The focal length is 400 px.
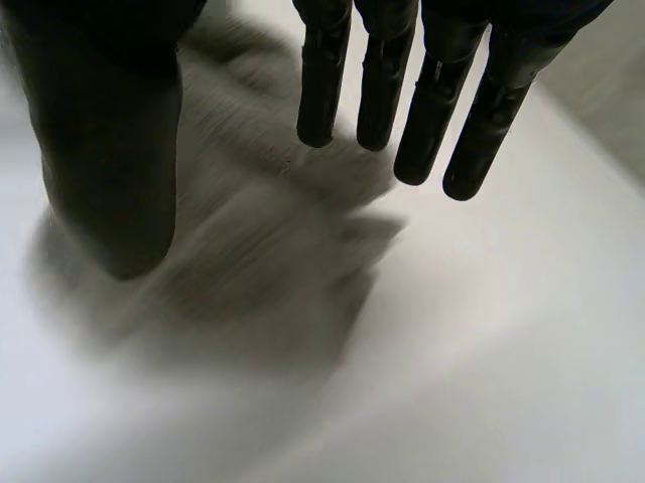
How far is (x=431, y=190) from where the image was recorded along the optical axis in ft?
1.549

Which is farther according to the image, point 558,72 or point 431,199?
point 558,72

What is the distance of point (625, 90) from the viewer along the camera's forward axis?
582 millimetres

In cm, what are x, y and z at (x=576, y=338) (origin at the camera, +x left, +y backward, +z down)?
(-27.3, -41.6, 10.7)

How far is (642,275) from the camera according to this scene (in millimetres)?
490

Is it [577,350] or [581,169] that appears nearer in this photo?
[577,350]

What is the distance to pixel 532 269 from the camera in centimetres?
45.3

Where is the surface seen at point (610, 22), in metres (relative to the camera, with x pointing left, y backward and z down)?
(-0.430, -0.581, -0.319)

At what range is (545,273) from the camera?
45.4cm

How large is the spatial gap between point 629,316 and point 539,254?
118 mm

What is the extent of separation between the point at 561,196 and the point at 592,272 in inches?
4.51

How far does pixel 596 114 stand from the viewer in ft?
2.024

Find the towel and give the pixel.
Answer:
(242,253)

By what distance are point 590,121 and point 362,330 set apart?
54.3cm

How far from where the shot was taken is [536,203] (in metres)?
0.512

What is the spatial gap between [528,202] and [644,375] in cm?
22.5

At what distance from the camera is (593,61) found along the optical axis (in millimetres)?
608
